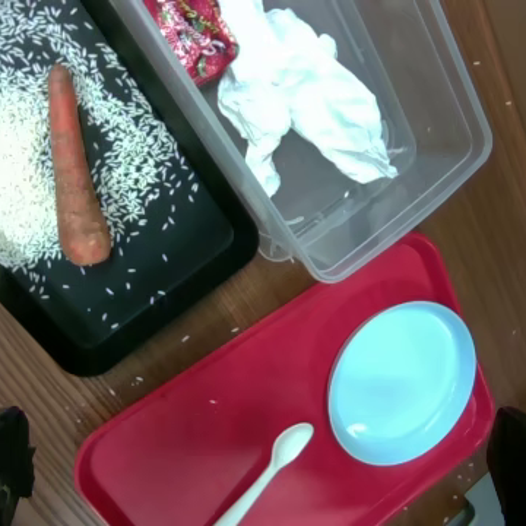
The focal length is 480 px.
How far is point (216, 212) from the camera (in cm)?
41.1
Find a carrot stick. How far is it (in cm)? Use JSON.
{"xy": [84, 238], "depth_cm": 34.3}
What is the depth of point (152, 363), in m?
0.42
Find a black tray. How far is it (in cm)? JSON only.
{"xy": [211, 246], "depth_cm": 41.5}
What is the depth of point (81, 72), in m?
0.35
